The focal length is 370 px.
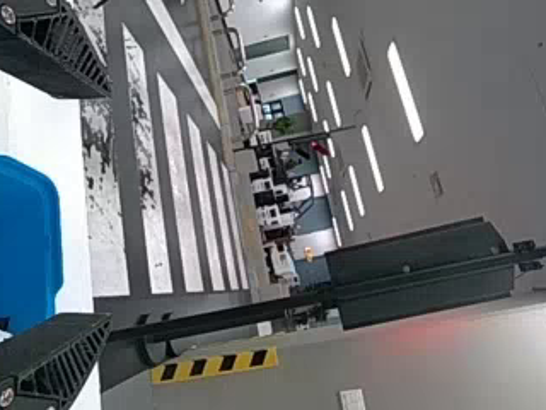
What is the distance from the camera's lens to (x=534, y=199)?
8.236 feet

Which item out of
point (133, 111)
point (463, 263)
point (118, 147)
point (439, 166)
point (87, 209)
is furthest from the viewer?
point (439, 166)

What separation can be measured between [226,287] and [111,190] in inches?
99.90

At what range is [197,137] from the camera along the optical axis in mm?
4602

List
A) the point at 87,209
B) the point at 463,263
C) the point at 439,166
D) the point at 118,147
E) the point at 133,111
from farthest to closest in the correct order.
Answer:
the point at 439,166, the point at 133,111, the point at 118,147, the point at 87,209, the point at 463,263

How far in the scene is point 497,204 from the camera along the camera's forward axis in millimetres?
2899

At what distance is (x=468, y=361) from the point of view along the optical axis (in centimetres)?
202.8

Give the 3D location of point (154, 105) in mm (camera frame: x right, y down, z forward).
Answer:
(-1094, -918, 3325)

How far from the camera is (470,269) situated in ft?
4.807

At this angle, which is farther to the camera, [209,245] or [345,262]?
[209,245]

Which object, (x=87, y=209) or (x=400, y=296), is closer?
(x=400, y=296)

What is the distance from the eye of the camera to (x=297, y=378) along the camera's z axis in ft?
6.840

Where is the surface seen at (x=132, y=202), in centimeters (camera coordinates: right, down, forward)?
(-95.8, -1.7, 245.0)

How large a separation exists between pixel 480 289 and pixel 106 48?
269.0 centimetres

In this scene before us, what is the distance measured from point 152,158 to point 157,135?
1.079ft

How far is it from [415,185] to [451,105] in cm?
117.5

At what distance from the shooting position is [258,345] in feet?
7.581

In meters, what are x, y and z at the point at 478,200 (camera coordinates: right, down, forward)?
(1.663, -0.035, 3.119)

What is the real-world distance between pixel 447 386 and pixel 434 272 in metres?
0.918

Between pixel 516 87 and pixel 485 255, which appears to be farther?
pixel 516 87

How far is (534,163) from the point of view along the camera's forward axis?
96.89 inches

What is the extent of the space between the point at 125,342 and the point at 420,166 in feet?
11.087

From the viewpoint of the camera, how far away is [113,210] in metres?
2.164
